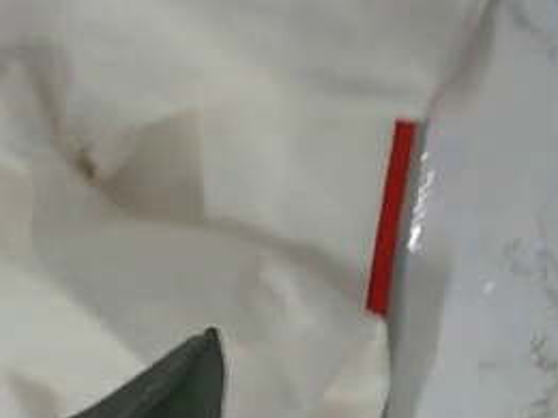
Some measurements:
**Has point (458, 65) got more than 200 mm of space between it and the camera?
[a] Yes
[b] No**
a

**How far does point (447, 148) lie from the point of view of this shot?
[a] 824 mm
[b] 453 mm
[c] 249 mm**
c

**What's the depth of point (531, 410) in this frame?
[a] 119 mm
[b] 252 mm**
b

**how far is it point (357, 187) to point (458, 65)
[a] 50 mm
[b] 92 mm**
a

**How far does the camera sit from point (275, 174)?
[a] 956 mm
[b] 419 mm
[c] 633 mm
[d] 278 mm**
d

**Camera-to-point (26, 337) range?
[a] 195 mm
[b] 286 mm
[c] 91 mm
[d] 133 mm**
b

